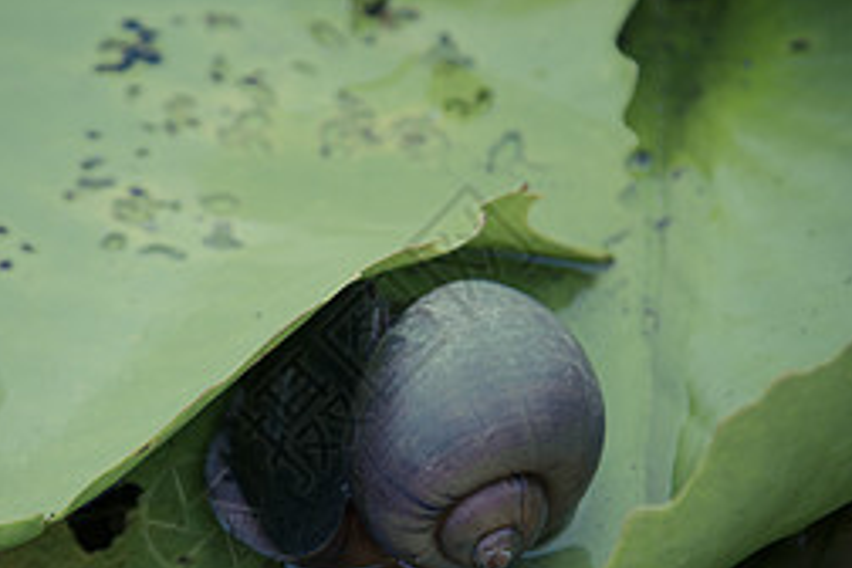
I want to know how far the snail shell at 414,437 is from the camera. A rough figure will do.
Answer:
19 cm
